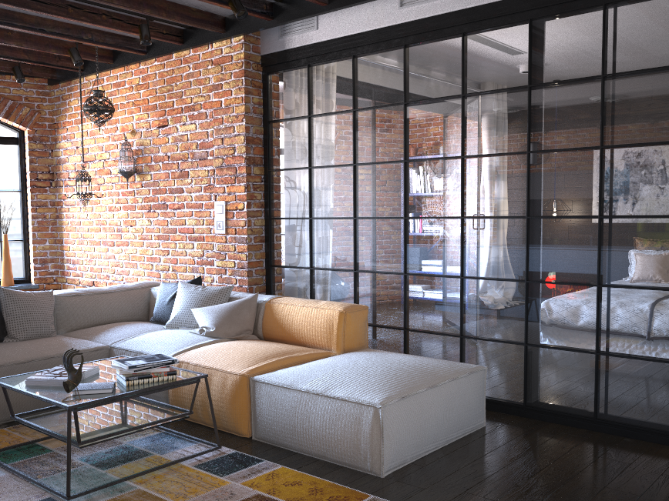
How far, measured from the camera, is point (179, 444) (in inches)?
141

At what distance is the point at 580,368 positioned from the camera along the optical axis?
3838mm

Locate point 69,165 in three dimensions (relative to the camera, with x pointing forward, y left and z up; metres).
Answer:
(6.92, 2.68, 0.86)

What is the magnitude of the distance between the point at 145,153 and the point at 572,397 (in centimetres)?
411

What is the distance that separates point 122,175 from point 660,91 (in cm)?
459

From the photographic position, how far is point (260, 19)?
499 cm

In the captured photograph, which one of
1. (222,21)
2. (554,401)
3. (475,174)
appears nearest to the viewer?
(554,401)

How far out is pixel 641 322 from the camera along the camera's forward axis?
3617mm

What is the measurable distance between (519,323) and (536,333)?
0.12 meters

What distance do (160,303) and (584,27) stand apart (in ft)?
11.2

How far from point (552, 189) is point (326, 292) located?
1.84m

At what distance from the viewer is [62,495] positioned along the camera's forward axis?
2.87m

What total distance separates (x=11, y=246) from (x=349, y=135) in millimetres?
41212

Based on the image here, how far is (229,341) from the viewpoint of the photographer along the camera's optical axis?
443 cm

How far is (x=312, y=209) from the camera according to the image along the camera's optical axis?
5090 mm

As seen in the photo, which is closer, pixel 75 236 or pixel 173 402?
pixel 173 402

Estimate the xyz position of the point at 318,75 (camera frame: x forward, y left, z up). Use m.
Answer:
(4.99, 0.11, 1.27)

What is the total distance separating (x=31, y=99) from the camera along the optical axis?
23.0 feet

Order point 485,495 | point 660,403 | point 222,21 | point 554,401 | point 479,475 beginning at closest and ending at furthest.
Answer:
point 485,495 → point 479,475 → point 660,403 → point 554,401 → point 222,21

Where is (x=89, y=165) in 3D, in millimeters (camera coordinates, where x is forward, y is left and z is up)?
(6684, 2392, 835)

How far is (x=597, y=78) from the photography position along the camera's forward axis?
12.2ft

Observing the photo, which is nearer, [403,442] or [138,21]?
[403,442]
